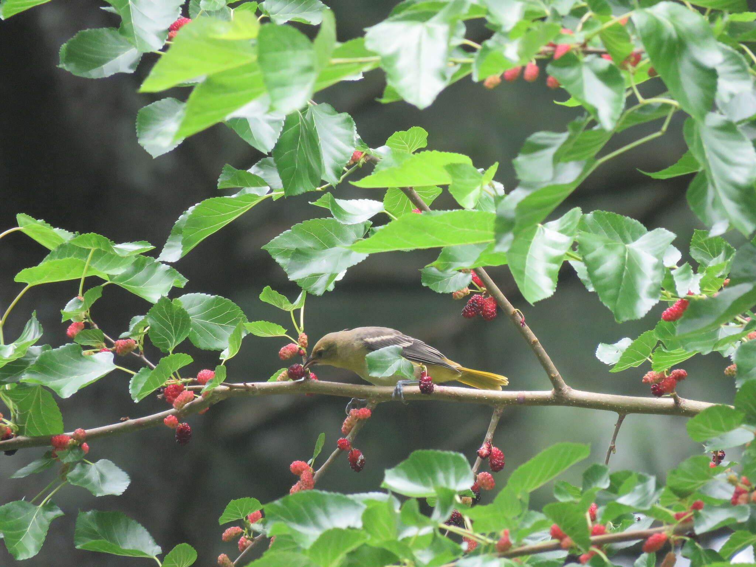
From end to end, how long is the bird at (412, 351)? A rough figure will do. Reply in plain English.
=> Somewhere around 17 cm.
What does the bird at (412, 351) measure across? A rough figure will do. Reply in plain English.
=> 6 cm wide.
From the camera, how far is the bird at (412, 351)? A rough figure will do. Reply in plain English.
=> The depth is 90 cm.
